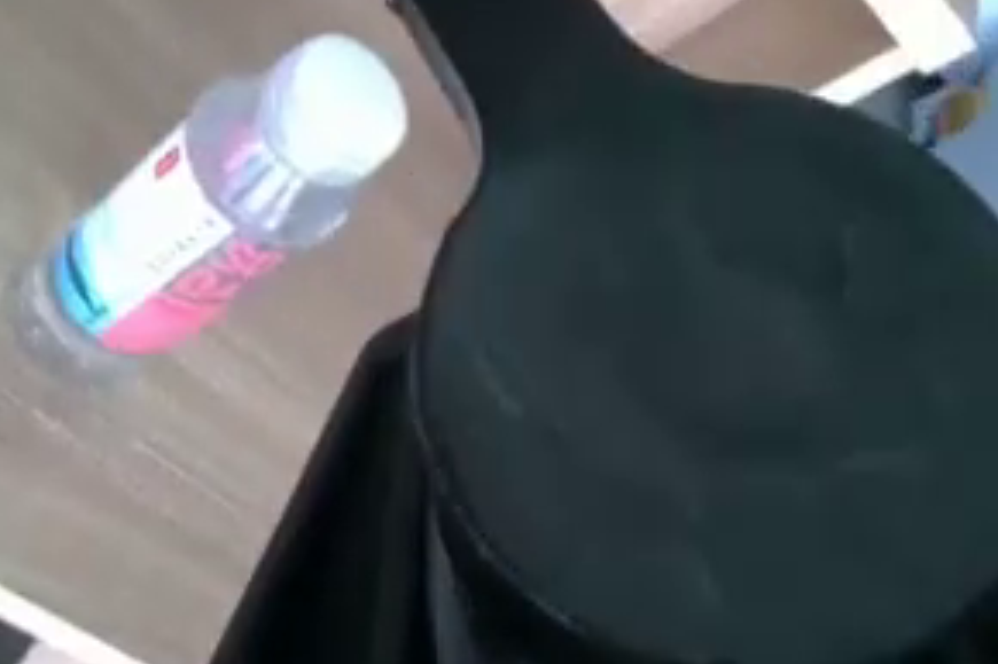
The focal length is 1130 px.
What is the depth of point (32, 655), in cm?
45.2
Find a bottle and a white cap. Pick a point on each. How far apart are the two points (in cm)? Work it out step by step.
Bottle: pixel (235, 197), depth ≈ 32.5 cm
White cap: pixel (335, 115), depth ≈ 30.8 cm
Difference in the image plane ≈ 3.7 cm
Depth difference = 32.5 − 30.8 = 1.7 cm
Distance = √(difference in the image plane² + depth difference²) = √(3.7² + 1.7²) = 4.1 cm
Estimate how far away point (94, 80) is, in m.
0.468
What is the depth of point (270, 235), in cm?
32.9
